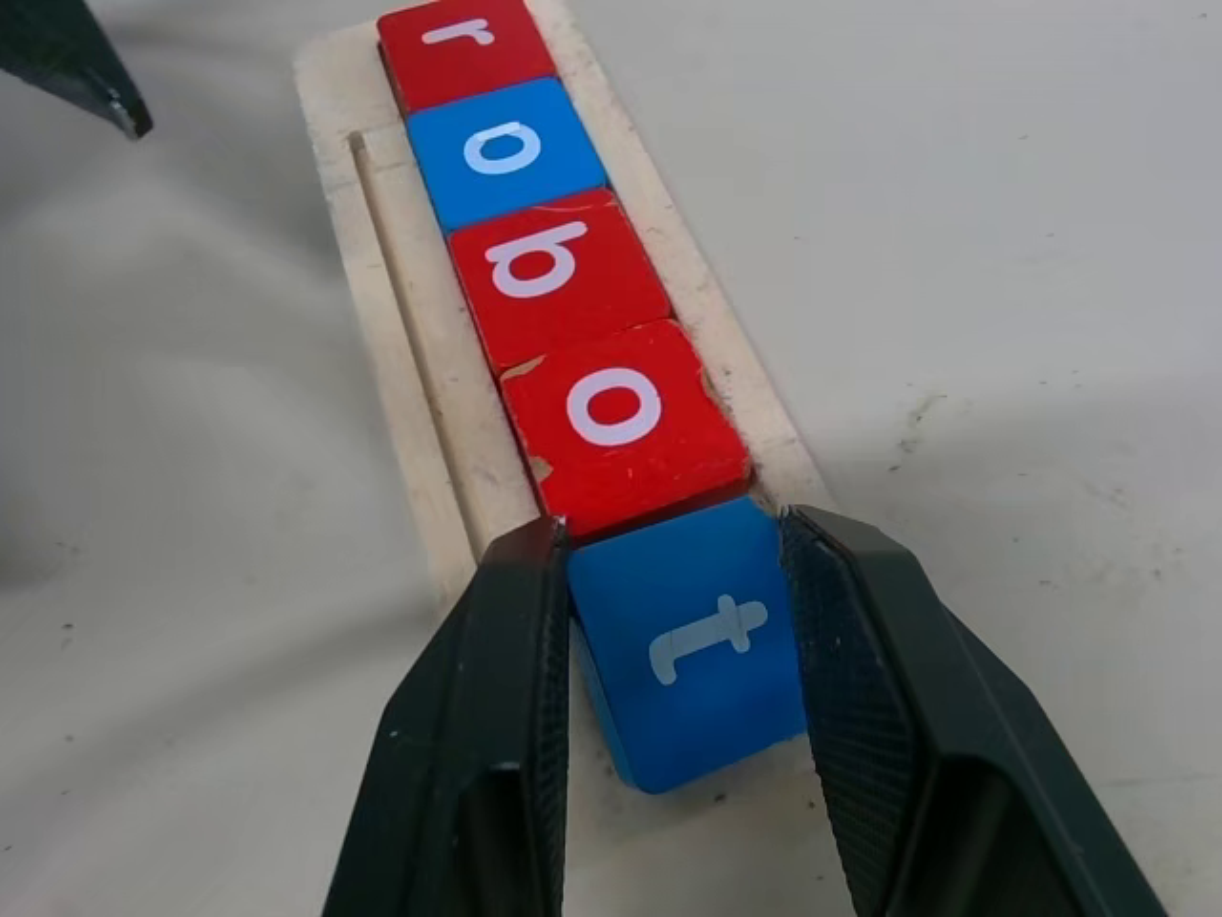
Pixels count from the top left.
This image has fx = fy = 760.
the blue block at (684, 640) width - 3 centimeters
the blue block at (684, 640) depth (from camera) - 9 centimeters
